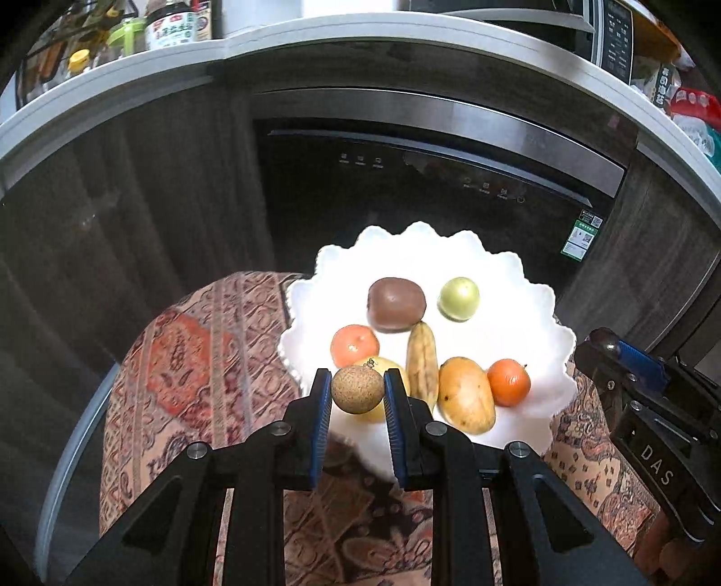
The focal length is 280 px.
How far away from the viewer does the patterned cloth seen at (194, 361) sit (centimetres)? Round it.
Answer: 27 cm
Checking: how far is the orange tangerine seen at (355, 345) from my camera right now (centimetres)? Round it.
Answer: 24 cm
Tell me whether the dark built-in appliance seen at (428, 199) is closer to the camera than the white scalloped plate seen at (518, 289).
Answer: no
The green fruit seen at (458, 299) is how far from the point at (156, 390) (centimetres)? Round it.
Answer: 35 cm
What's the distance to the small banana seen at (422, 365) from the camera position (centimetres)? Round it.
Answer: 24 cm
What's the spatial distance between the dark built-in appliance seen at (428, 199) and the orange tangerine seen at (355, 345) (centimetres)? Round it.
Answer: 27 cm
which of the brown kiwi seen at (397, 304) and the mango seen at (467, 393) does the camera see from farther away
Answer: the brown kiwi
